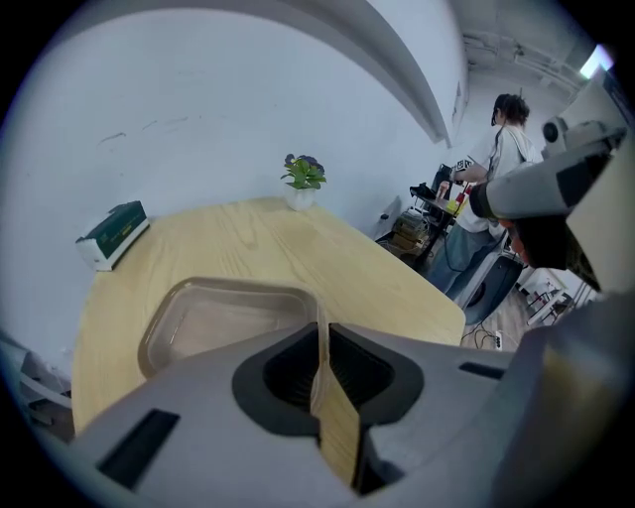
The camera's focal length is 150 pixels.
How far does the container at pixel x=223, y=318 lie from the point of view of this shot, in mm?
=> 144mm
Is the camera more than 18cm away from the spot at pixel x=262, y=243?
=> Yes
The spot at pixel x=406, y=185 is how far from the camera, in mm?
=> 1356mm
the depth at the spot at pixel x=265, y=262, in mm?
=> 237mm
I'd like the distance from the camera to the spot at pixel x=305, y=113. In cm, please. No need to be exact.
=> 41cm
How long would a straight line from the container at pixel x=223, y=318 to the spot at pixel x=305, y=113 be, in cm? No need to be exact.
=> 62cm
